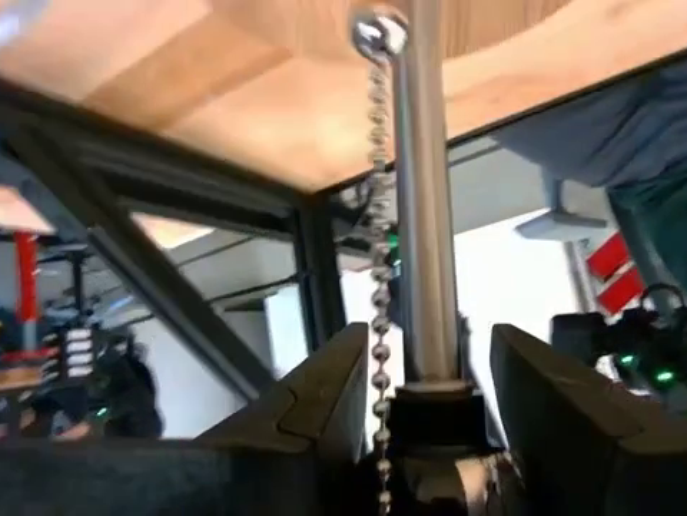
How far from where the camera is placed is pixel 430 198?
3.99 inches

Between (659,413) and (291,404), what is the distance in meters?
0.05

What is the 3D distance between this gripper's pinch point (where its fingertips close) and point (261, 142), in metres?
0.22

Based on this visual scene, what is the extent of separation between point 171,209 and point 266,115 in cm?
11.6

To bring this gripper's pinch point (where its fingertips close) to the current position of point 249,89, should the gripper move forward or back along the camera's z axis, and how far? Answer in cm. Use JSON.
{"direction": "forward", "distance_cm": 13.3}

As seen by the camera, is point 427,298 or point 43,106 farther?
point 43,106

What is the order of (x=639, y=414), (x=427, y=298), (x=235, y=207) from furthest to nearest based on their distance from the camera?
(x=235, y=207), (x=427, y=298), (x=639, y=414)

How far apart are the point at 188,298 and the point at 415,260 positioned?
218 millimetres

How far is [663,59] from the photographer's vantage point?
26.2 centimetres

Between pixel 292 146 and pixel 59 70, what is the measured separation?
0.13 m

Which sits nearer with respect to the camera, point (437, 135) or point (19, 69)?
point (437, 135)

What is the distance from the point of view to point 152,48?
203 millimetres

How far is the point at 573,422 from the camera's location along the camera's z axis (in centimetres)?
6.4

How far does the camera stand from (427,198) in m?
0.10

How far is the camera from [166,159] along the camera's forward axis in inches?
11.57

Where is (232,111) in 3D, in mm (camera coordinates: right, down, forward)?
(-59, -79, 257)

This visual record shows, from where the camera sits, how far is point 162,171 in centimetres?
30.5

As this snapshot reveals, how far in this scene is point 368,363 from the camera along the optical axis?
10.1cm

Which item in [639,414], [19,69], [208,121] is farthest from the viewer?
[208,121]

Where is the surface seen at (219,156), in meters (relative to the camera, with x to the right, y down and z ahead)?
(-0.078, -0.064, 0.303)

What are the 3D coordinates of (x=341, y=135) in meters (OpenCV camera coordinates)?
(-0.001, -0.079, 0.300)

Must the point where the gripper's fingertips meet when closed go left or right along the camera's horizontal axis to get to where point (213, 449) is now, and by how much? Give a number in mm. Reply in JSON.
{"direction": "left", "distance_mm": 31}

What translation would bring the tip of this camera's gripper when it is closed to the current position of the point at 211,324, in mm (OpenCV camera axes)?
(-101, 21, 182)

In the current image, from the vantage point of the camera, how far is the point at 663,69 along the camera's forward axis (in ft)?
0.90

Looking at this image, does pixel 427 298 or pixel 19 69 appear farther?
pixel 19 69

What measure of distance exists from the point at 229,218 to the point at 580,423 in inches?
13.40

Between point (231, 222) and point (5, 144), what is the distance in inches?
6.05
